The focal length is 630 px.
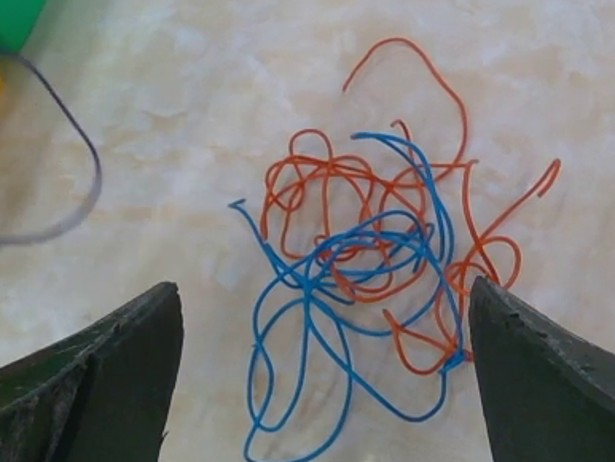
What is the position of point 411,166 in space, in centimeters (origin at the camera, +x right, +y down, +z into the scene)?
(5.1, -3.2, 30.1)

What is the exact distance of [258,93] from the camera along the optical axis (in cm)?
33.8

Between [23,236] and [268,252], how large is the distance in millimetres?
133

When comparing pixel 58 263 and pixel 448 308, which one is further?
pixel 58 263

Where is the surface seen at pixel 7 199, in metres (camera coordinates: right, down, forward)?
(-0.161, -0.017, 0.342)

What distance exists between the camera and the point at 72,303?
12.19 inches

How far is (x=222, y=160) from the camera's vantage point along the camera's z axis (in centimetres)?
32.6

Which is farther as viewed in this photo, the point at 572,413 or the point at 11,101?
the point at 11,101

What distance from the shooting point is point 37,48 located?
0.384 m

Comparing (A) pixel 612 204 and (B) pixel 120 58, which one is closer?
(A) pixel 612 204

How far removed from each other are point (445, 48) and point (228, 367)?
0.644 ft

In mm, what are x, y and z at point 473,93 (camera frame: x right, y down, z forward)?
(85, -70, 312)

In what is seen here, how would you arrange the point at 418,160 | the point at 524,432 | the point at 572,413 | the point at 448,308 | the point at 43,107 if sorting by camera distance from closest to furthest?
the point at 572,413
the point at 524,432
the point at 448,308
the point at 418,160
the point at 43,107

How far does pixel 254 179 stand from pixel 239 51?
84mm

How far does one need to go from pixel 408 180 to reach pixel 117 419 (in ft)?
0.714

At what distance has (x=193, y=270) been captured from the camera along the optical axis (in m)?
0.303

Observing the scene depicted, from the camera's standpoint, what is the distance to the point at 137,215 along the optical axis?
0.322 meters

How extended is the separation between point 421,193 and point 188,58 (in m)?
0.160

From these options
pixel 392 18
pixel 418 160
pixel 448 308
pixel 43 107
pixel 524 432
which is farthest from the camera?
pixel 43 107

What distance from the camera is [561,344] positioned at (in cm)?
10.1

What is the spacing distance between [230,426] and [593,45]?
0.256 m

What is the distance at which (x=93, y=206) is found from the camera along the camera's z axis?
0.330 metres

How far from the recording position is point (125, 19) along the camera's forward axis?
380mm
